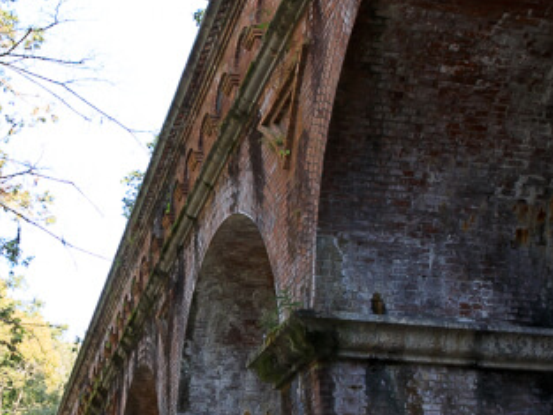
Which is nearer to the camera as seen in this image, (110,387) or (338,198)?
(338,198)

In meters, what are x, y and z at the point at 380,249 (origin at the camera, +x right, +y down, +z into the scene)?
(0.74, 0.32, 6.74)

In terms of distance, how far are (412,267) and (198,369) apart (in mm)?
3743

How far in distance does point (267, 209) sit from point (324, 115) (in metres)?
1.37

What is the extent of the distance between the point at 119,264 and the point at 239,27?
21.3ft

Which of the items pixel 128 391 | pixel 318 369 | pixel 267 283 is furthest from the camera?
pixel 128 391

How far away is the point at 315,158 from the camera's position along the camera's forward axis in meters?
6.73

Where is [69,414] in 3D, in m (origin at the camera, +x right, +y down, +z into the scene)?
(-4.70, 4.72, 20.12)

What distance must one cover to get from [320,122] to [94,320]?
37.7 ft

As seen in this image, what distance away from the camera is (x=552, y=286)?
7.14m

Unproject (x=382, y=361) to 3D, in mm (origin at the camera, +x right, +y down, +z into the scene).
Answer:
(721, 1065, 6365)

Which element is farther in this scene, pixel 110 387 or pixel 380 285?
pixel 110 387

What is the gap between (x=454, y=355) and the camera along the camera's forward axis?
6507mm

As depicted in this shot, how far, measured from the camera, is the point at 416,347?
6403 mm

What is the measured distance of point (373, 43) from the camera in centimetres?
640

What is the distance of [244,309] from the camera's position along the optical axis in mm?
9707

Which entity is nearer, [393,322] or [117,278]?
[393,322]

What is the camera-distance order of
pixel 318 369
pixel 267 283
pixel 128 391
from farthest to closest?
1. pixel 128 391
2. pixel 267 283
3. pixel 318 369

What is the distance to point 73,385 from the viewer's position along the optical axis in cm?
1964

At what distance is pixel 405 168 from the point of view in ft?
22.2

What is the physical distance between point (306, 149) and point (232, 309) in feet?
10.5

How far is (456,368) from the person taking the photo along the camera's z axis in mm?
6556

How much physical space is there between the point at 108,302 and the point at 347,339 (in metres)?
10.4
